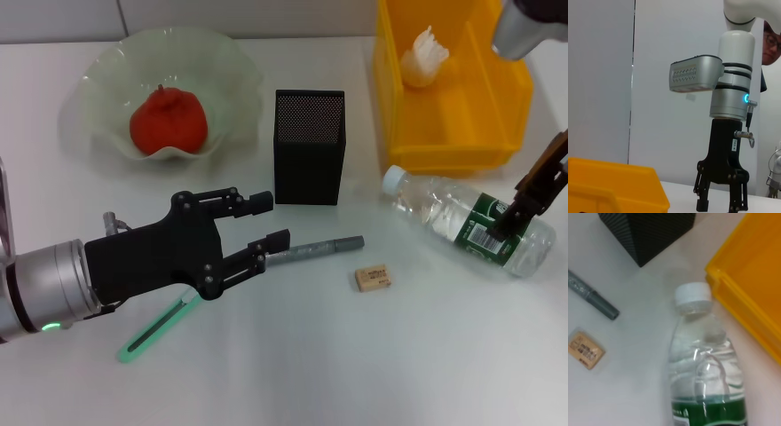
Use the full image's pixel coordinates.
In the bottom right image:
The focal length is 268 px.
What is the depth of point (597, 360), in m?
0.257
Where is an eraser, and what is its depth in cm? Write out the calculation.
Pixel: (584, 349)
Edges: (576, 358), (592, 339)
Apparent size = √((592 - 576)² + (358 - 339)²) = 25 px
Actual size ≈ 2.4 cm
Distance from the camera = focal length × actual size / apparent size = 268 × 2.4 / 25 = 25.7 cm
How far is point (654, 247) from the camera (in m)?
0.260
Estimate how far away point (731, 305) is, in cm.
22.9
